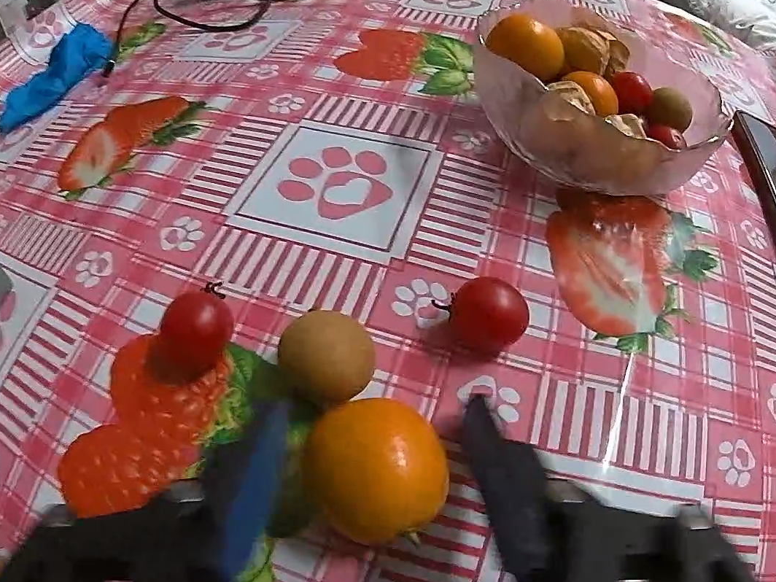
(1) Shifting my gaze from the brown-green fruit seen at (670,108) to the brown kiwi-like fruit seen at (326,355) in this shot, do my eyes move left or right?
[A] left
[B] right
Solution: A
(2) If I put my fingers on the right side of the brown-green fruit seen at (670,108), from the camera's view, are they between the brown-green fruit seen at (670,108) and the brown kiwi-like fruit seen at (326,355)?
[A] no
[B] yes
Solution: A
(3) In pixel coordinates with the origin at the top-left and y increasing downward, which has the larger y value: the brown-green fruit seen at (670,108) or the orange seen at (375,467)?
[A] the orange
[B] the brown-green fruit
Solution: A
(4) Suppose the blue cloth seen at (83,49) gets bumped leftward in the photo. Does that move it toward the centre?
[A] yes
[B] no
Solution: B
